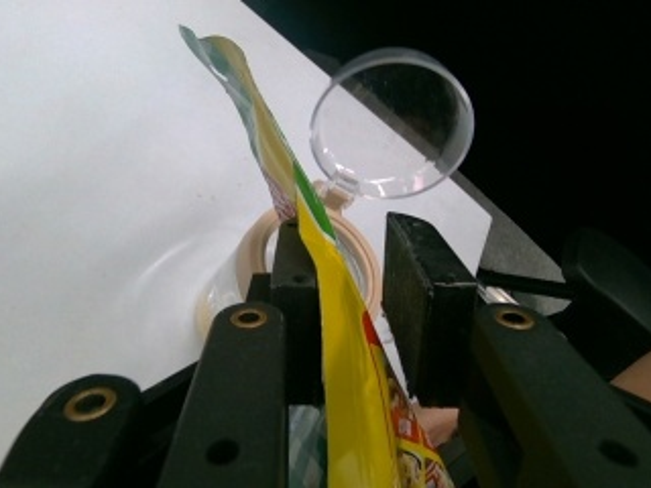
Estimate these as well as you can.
In this image, the spot at pixel (316, 82) is behind the spot at pixel (121, 153) by roughly 14.1cm.
The spot at pixel (259, 240) is at a depth of 21.7cm.
The spot at pixel (468, 381) appears at a camera distance of 7.9cm.
Along the camera's viewing axis, the spot at pixel (25, 265) is 24.3cm out.
The vector from the spot at pixel (55, 206) to the spot at pixel (259, 240) has a length of 14.4cm.
